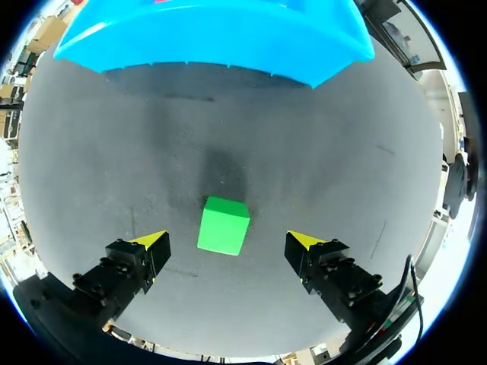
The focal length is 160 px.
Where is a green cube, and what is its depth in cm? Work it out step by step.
Pixel: (223, 225)
Endpoints: (201, 221), (247, 231)
Size in the image = √((247 − 201)² + (231 − 221)²) = 47 px
True size ≈ 2.8 cm
Distance from the camera = focal length × true size / size in the image = 160 × 2.8 / 47 = 9.5 cm
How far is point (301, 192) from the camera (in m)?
0.120
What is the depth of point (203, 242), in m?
0.094
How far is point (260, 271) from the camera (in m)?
0.132
